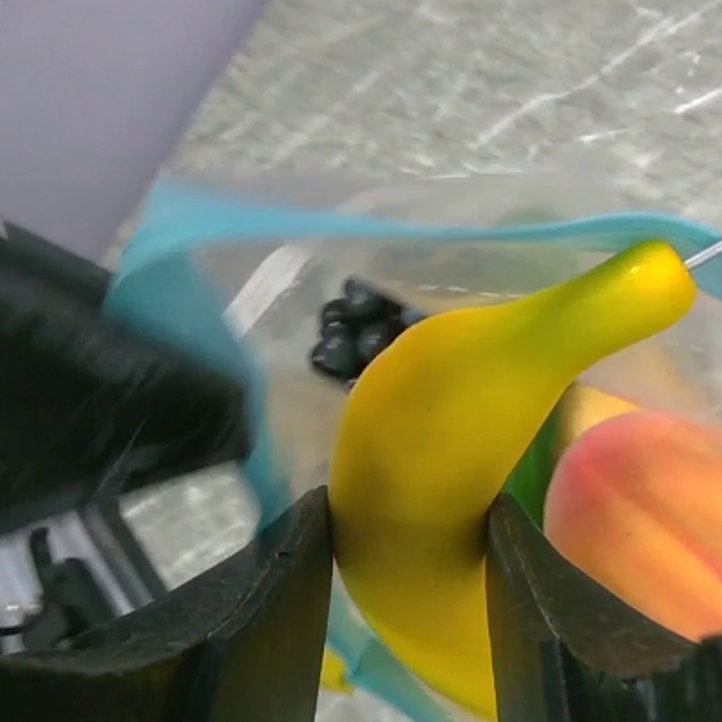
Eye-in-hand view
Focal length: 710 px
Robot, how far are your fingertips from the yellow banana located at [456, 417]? 3.3 cm
